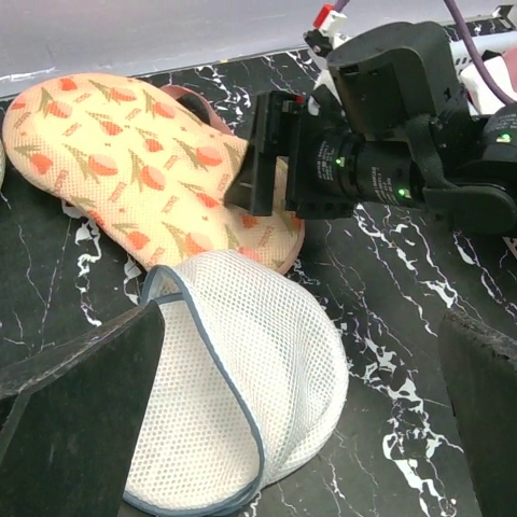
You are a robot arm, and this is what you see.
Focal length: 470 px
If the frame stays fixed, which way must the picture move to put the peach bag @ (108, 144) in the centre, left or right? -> right
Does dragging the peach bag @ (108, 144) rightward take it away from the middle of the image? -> no
